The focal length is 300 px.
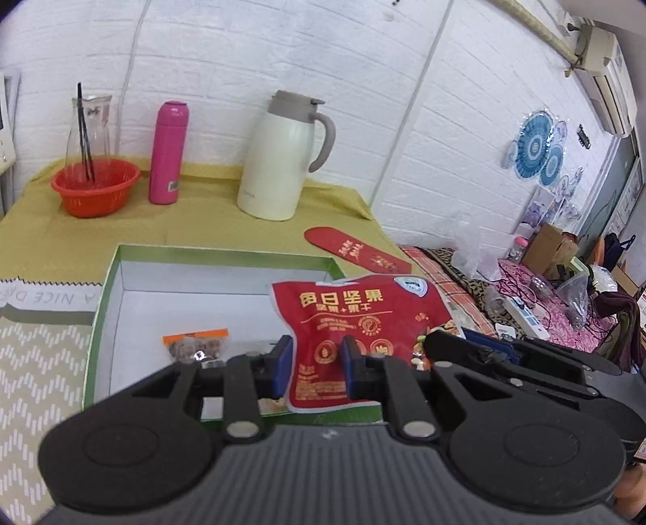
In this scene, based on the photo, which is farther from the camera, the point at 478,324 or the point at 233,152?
the point at 478,324

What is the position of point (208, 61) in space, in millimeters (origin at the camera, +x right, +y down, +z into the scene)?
(-242, -405, 448)

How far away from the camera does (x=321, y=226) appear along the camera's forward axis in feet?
2.078

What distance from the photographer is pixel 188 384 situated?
75mm

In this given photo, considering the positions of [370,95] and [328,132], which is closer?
[328,132]

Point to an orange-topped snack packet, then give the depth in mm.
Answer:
[194, 343], 245 mm

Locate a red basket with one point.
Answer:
(95,186)

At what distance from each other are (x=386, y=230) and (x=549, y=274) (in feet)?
3.145

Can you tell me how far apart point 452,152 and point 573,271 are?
986mm

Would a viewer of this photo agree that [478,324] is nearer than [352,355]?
No

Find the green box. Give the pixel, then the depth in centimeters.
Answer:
(101,307), 20.4 centimeters

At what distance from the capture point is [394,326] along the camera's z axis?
17.7cm

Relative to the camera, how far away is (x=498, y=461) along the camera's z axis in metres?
0.045

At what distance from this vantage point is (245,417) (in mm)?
62

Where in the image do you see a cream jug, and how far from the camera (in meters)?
(282,162), 0.534 meters

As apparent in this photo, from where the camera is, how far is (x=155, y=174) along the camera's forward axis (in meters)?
0.469

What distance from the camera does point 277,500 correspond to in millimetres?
40

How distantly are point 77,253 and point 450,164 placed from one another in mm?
951

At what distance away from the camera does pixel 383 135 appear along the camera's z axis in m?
0.708

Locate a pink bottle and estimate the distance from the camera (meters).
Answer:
[167, 152], 0.455 meters

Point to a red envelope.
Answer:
(355, 255)

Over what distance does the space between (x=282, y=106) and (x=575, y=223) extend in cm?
201.7

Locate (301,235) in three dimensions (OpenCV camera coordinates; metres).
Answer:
(-0.060, -0.063, 0.580)
